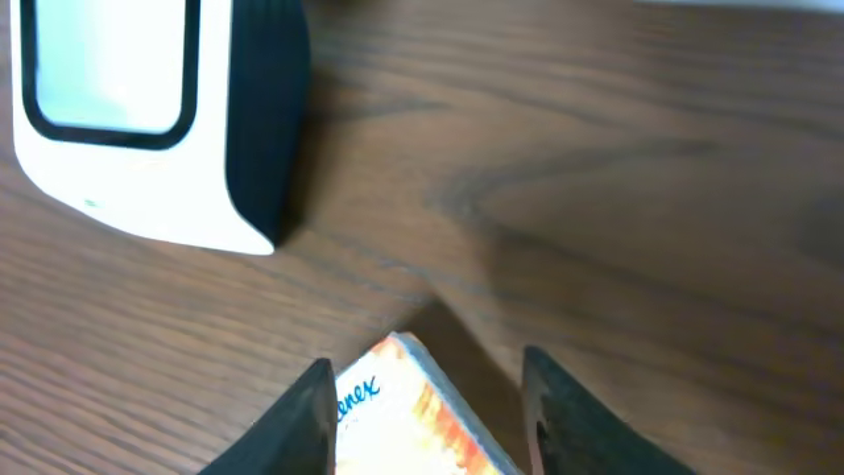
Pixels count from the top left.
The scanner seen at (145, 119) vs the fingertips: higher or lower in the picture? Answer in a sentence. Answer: The scanner seen at (145, 119) is higher in the picture.
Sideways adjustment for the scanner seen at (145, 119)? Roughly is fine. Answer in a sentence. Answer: The off-center distance of the scanner seen at (145, 119) from the gripper centerline is 9 centimetres left.
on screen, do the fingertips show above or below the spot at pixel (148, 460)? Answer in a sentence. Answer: In the picture, the fingertips are above the spot at pixel (148, 460).
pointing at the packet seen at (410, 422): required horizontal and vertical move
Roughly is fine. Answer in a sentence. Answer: The end effector points straight at the packet seen at (410, 422) after shifting 0 centimetres left and 4 centimetres down.
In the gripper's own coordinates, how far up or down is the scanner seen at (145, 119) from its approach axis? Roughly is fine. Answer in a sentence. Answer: To line the gripper up with the scanner seen at (145, 119) in its own frame, it must move 5 centimetres up.
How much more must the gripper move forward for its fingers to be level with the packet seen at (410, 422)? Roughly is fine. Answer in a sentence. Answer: For the fingertips to be even with the packet seen at (410, 422), the arm must advance 3 centimetres.
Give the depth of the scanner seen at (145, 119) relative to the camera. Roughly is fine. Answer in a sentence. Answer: The scanner seen at (145, 119) is at a depth of 14 centimetres.
